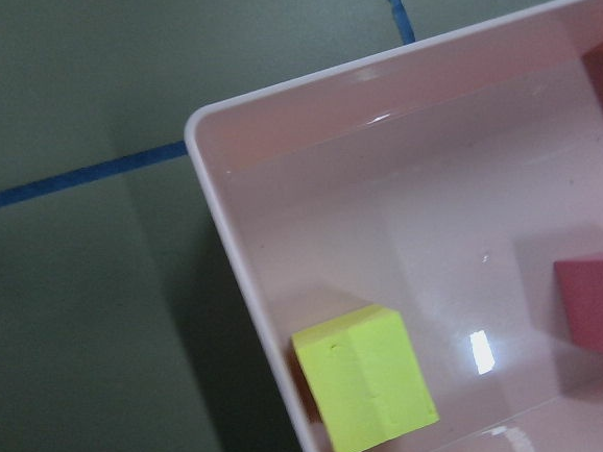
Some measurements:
Q1. How far do you reckon the spot at pixel (x=259, y=277) is from the spot at pixel (x=564, y=224) in mm?
A1. 221

Q2. How far do you reckon the spot at pixel (x=479, y=230) is from the spot at pixel (x=407, y=256) in mm?
A2. 55

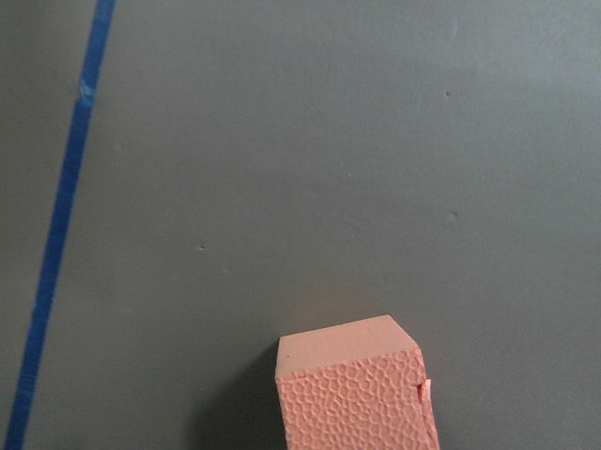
Q3. How far do you reckon the spot at pixel (x=391, y=128) is from the spot at pixel (x=151, y=318) in mm?
A3. 163

Q4. How far do you reckon the spot at pixel (x=511, y=110) is from the spot at pixel (x=113, y=234) in mm?
A4. 223

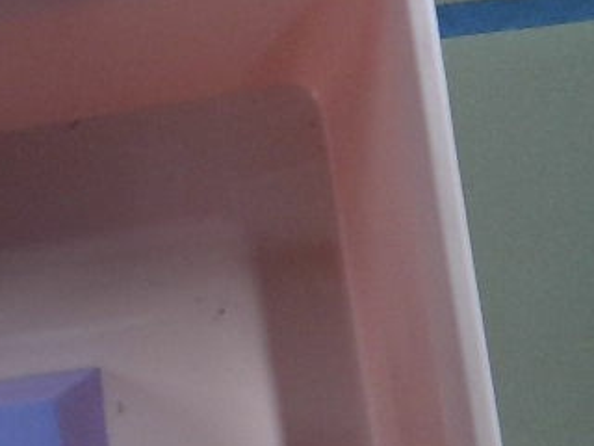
Q5. How far do you reckon the spot at pixel (x=129, y=142) is from the spot at pixel (x=277, y=333) in mm?
A5. 71

Q6. How far do you reckon the spot at pixel (x=279, y=346) is from the spot at pixel (x=30, y=400) in mm?
A6. 82

